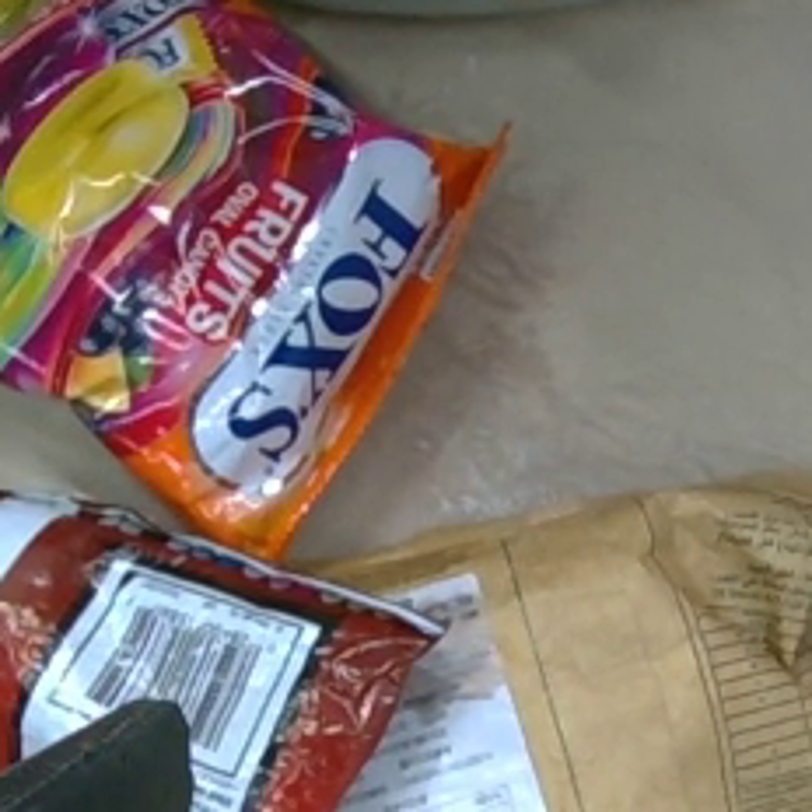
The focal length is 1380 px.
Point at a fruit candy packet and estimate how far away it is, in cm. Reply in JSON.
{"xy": [117, 194], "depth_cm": 33.9}
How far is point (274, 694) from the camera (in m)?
0.29
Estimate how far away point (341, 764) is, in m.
0.29
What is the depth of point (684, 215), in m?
0.41
